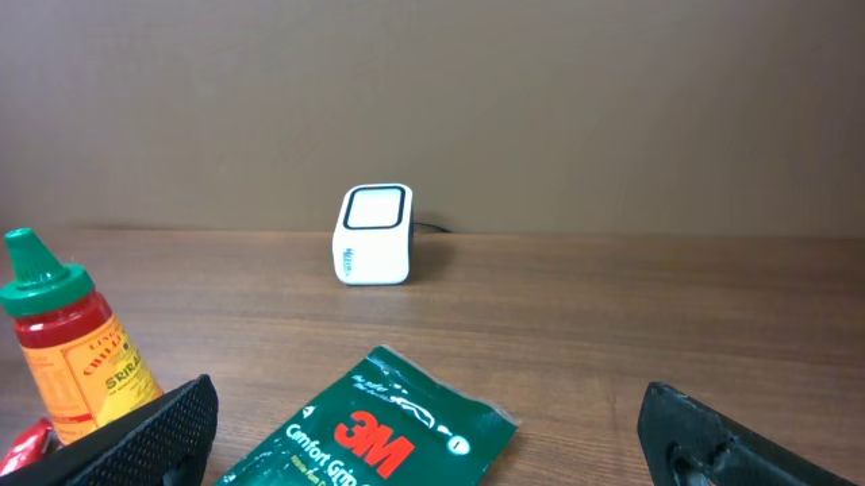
From the camera's view, if a tape measure were pulled out from the white barcode scanner at (373, 223) to reach the gripper, which way would it extend, right or left?

Right

In a coordinate system for this image where y increases upward, would the bottle at (88, 369) get a lower y value than the white barcode scanner at (373, 223)?

Yes

With view-space z negative in front of the camera, would the white barcode scanner at (373, 223) or the bottle at (88, 369) have a z of greater magnitude? Answer the white barcode scanner at (373, 223) or the bottle at (88, 369).

The white barcode scanner

Advising a photographer using on-camera flash on two matching objects: which risks being underexposed, the white barcode scanner at (373, 223) or the bottle at (88, 369)?

The white barcode scanner

If someone blew on the bottle at (88, 369) from the side facing away from the middle of the photo, which way would it drift in the image, right or left?

Right

Suppose someone exchanges the positions of the bottle at (88, 369) and the white barcode scanner at (373, 223); where would the bottle at (88, 369) sit relative to the white barcode scanner at (373, 223) in the photo, left or right?

Right

